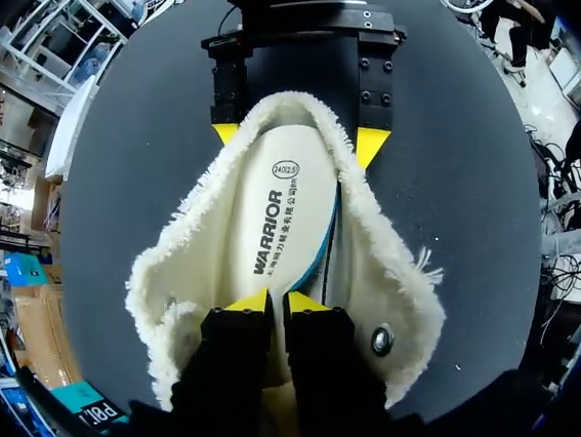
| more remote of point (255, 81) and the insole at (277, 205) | Point (255, 81) |
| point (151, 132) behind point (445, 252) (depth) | 62 mm |
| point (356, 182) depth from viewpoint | 92 mm |
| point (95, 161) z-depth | 210 mm |
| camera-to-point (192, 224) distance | 80 mm |
